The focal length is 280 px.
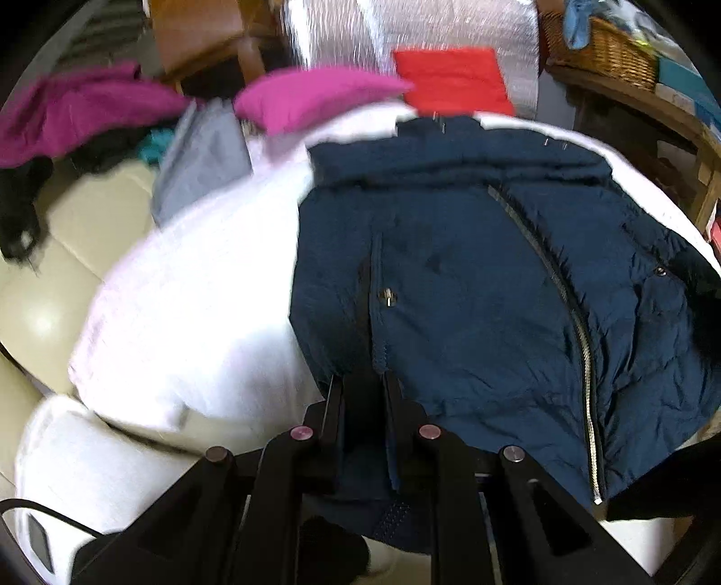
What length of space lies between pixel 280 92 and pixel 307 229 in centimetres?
44.7

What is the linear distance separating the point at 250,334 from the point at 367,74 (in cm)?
65.9

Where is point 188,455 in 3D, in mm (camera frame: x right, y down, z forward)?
(-183, 156, 223)

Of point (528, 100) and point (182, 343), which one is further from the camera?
point (528, 100)

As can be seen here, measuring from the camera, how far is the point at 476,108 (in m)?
0.656

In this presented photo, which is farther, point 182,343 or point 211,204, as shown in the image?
point 211,204

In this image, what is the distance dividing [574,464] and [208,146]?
2.706ft

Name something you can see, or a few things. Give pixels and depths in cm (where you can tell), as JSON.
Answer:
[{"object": "red pillow", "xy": [455, 79]}, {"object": "grey garment", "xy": [203, 162], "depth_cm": 50.1}, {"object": "magenta pillow", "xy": [311, 96], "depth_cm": 45.3}, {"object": "cream sofa", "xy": [67, 234]}, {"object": "white-pink fleece blanket", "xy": [193, 305], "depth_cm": 26.6}, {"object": "wicker basket", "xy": [599, 41]}]

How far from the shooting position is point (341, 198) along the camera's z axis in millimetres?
308

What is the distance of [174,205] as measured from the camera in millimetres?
471

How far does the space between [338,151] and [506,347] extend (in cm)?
33.9

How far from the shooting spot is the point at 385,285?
0.686 ft

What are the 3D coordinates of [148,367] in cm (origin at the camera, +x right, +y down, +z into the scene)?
(-23.2, 6.4, 23.3)

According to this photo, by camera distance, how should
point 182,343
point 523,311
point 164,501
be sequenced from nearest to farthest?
point 164,501 → point 523,311 → point 182,343

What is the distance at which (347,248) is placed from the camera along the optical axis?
9.61 inches

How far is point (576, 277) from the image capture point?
0.605 feet

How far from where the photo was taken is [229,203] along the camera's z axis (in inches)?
17.34

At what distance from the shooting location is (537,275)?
0.196 metres
